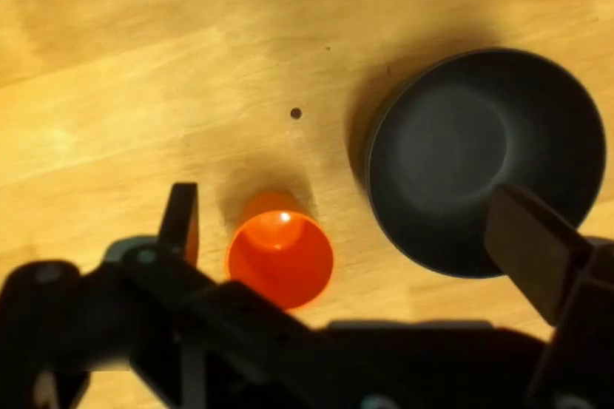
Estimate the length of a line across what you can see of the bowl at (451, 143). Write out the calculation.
True span ≈ 17.1 cm
Edge pixels: (379, 225), (589, 93)
Apparent span = √((589 − 379)² + (225 − 93)²) = 248 px
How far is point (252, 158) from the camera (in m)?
0.458
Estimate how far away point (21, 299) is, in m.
0.099
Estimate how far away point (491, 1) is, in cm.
43.3
